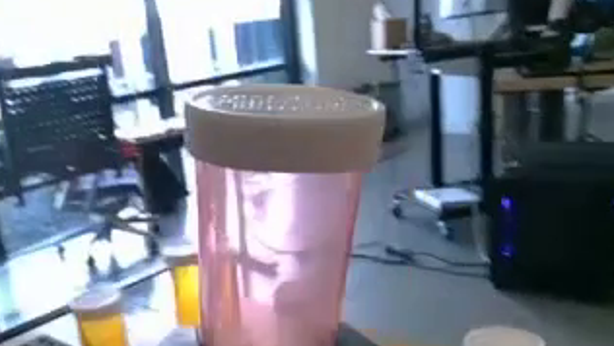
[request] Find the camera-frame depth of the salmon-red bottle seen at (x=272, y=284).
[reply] The salmon-red bottle seen at (x=272, y=284) appears at a camera distance of 0.08 metres.
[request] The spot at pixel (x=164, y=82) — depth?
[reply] The distance between the lens and the spot at pixel (x=164, y=82) is 4.48 metres.
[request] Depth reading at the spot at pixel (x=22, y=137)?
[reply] The camera depth at the spot at pixel (x=22, y=137) is 2.12 metres.
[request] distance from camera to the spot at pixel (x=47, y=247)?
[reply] Looking through the camera, the spot at pixel (x=47, y=247) is about 3.65 metres away.
